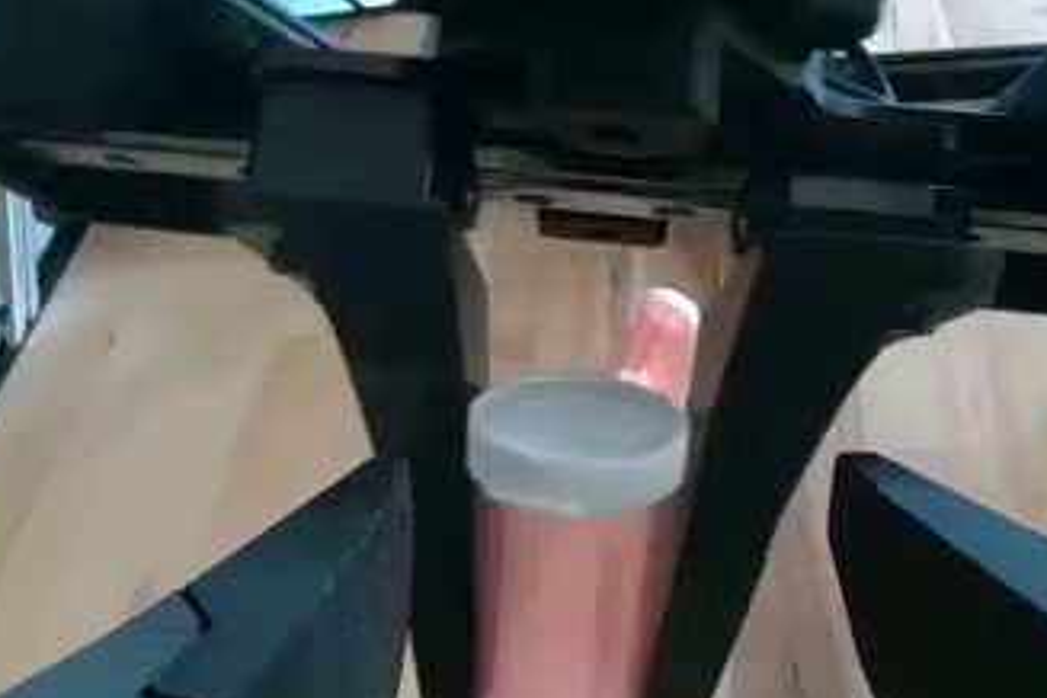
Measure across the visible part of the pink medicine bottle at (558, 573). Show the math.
Actual size ≈ 2.6 cm
Edge pixels: (475, 567), (667, 583)
Size in the image = √((667 - 475)² + (583 - 567)²) = 193 px
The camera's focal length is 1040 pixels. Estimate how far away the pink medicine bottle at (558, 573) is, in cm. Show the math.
Depth = focal length · actual size / size in the image = 1040 · 2.6 / 193 = 14.0 cm
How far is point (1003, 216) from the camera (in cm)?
13.4
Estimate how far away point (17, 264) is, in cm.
54.1
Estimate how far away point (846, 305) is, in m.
0.129
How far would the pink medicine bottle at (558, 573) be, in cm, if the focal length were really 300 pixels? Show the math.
Depth = focal length · actual size / size in the image = 300 · 2.6 / 193 = 4.0 cm
